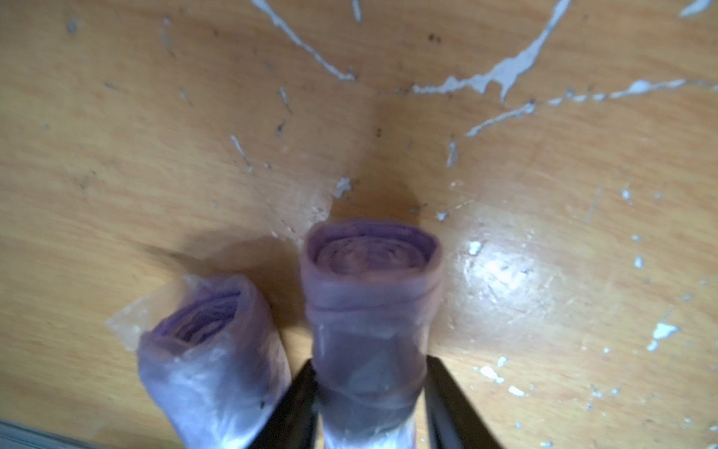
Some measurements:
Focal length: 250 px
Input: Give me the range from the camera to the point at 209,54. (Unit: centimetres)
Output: That's 6.6 cm.
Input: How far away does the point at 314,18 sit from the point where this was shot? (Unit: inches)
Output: Around 2.4 in.
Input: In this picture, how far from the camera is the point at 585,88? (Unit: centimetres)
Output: 6.1 cm or so.
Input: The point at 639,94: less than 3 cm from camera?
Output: no
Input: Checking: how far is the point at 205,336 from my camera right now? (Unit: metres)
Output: The camera is 0.083 m from the point at 205,336.
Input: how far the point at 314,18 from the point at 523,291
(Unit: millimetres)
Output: Looks like 98 mm.
